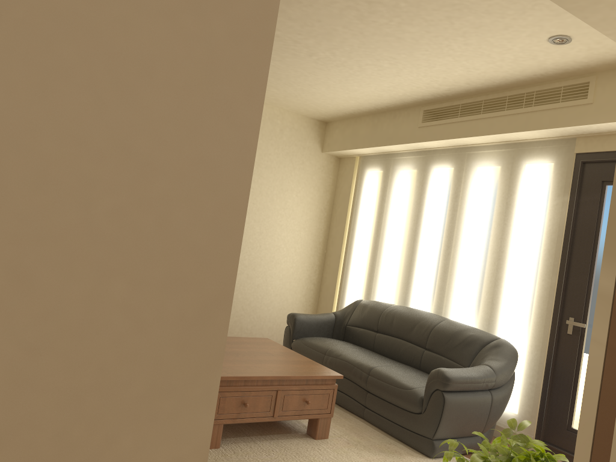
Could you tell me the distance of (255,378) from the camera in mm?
3540

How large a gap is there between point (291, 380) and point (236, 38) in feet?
11.1

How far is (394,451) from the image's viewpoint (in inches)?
153

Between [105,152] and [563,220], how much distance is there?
4454 mm

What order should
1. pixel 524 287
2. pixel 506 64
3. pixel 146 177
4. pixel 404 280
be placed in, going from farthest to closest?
pixel 404 280 > pixel 524 287 > pixel 506 64 > pixel 146 177

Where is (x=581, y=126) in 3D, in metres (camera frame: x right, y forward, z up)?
(2.07, 4.04, 0.79)

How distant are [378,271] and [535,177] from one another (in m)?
2.13

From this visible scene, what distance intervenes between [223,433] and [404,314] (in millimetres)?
2214

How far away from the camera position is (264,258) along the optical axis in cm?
663

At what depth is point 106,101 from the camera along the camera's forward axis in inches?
20.1

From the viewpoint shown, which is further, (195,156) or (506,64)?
(506,64)

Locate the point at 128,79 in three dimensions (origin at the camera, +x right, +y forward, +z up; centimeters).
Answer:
(-17, 52, 15)

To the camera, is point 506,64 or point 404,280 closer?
point 506,64

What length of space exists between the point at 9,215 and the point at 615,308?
118 cm

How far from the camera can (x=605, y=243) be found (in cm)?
120

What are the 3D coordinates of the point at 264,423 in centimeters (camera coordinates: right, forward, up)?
(-33, 405, -146)

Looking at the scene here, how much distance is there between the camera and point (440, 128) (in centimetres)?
525

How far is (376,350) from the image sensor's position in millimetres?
5322

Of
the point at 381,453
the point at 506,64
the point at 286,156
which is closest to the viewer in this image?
the point at 381,453

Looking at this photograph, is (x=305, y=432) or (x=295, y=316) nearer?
(x=305, y=432)

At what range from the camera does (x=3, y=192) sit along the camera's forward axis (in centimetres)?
47

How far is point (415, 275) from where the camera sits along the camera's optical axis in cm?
565

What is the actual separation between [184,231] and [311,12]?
3508 millimetres
